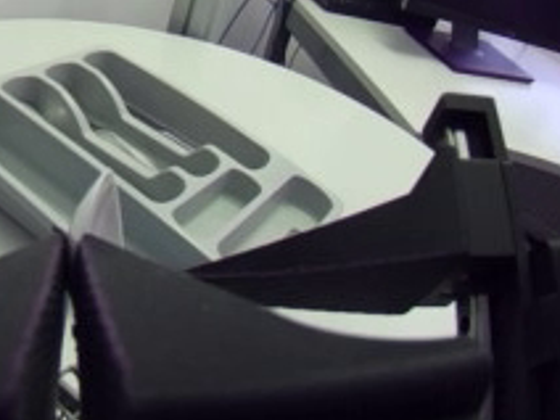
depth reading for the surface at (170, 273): 3.4in
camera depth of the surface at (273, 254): 5.9in
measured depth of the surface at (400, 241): 5.9in
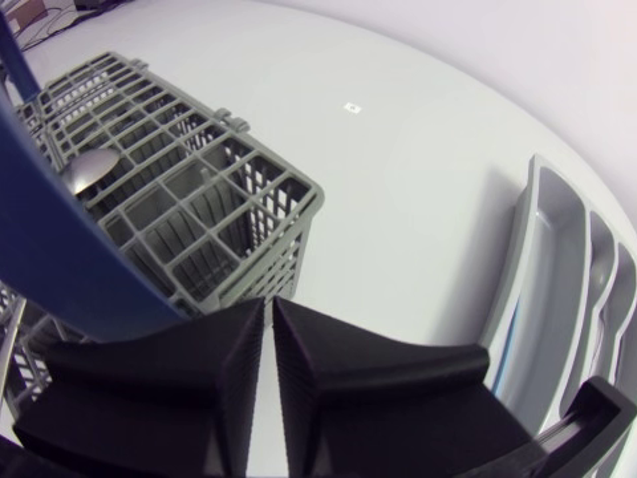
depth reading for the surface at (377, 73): 14.9in
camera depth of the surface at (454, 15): 14.6in
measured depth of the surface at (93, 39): 16.5in
